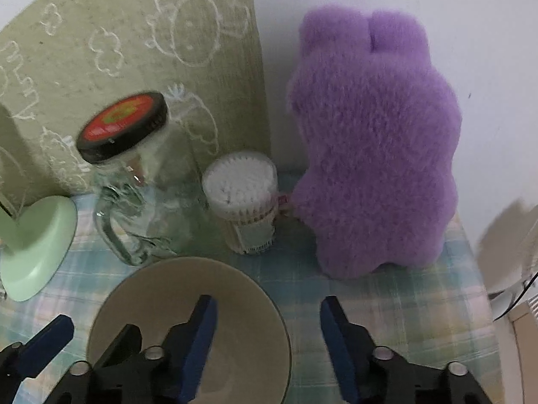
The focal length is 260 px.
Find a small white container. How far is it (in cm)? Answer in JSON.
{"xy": [239, 184], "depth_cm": 18.8}
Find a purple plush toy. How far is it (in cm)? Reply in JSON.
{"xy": [379, 119], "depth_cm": 13.8}
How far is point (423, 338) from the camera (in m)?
0.175
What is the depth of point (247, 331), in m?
0.144
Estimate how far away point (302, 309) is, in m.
0.203
